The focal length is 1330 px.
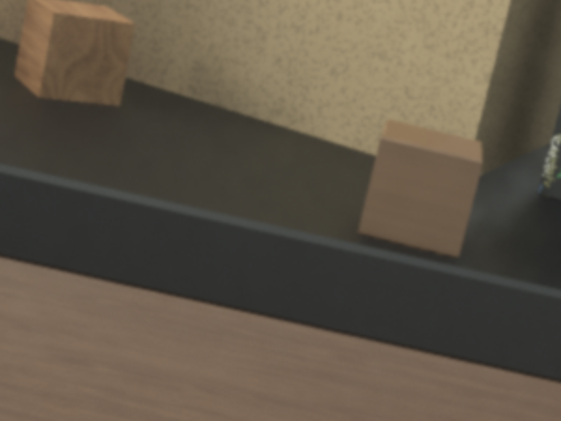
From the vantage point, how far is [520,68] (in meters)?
0.561

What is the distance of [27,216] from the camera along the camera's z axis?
41.7cm

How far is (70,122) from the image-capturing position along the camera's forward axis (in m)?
0.487

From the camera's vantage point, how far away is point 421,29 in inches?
20.86
